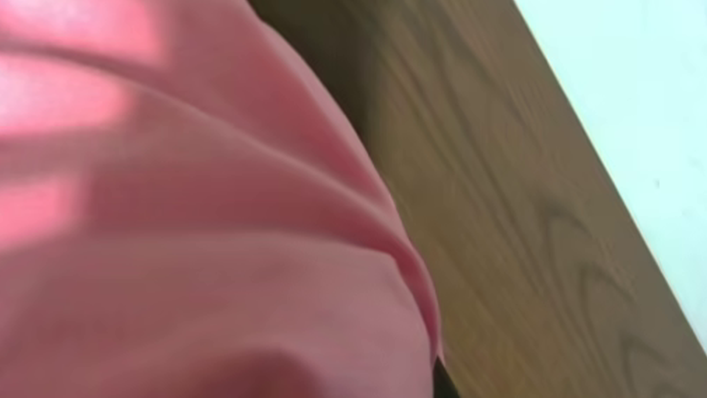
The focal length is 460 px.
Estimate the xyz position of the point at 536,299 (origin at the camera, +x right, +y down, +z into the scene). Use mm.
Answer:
(169, 92, 411)

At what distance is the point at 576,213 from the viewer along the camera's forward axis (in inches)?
17.33

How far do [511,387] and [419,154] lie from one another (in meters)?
0.223

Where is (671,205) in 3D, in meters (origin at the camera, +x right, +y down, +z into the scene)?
(0.318, 0.006, 0.439)

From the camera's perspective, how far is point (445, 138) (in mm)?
360

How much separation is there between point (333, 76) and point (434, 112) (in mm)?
89

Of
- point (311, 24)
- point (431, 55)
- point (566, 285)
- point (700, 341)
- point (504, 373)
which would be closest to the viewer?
point (311, 24)

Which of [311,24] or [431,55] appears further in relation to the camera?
[431,55]

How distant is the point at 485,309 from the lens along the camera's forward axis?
378mm

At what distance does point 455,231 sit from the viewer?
1.192ft

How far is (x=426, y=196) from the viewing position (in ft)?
1.147

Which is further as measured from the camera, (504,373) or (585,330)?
(585,330)

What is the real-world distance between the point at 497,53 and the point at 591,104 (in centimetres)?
11.1

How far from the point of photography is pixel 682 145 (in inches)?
15.20

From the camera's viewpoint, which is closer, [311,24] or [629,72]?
[311,24]

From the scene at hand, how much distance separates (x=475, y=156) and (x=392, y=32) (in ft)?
0.393

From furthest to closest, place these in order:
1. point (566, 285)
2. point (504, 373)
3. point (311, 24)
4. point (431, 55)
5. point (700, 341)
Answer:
point (700, 341) > point (566, 285) > point (504, 373) > point (431, 55) > point (311, 24)

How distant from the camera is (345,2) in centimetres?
31.7

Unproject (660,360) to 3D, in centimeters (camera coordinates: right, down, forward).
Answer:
(36.0, 19.0, 51.4)

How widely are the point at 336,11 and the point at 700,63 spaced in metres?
0.277

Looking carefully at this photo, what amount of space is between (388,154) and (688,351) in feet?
1.643

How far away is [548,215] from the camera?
419mm

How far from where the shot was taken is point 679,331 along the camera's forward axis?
0.536 meters
